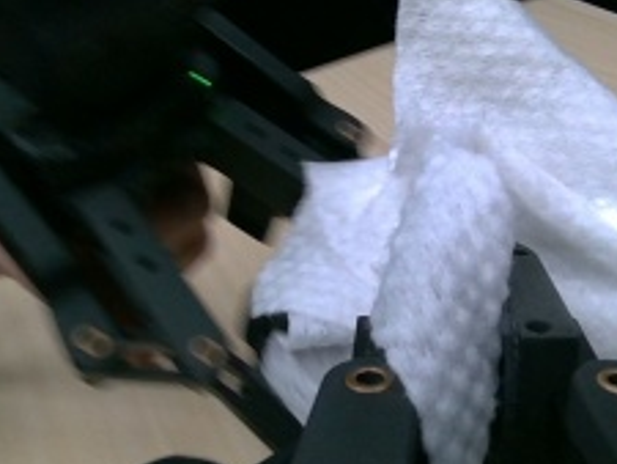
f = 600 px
Could you check which is nearer to the camera, the surface at [78, 9] or the surface at [324, 122]? The surface at [78, 9]
From the camera's point of view, which is nearer: the surface at [363, 212] or the surface at [231, 256]? The surface at [363, 212]
What's the range from the camera to the surface at [53, 308]? 5.1 inches
What's the z-distance of the surface at [590, 426] from the camera? 2.3 inches
How much distance separates the camera from the surface at [272, 89]? 6.5 inches
